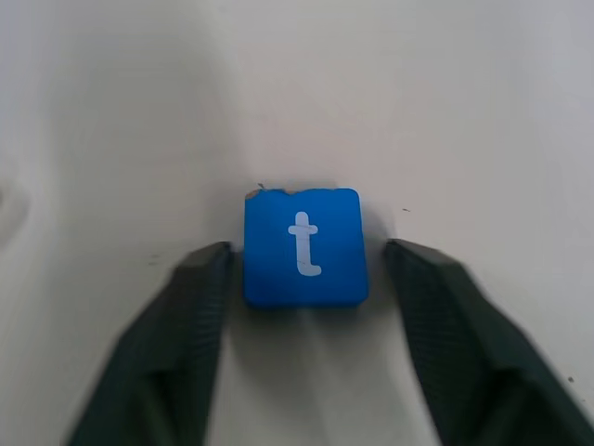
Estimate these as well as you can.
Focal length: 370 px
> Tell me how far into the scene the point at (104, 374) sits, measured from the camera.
6.3 centimetres
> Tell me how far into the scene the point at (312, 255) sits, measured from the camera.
9.6 centimetres
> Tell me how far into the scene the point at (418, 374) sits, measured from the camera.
8.6 centimetres
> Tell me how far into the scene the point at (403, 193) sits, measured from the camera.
11.1 centimetres
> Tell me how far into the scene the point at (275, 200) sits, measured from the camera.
10.0 centimetres
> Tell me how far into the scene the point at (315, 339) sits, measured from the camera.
9.5 centimetres
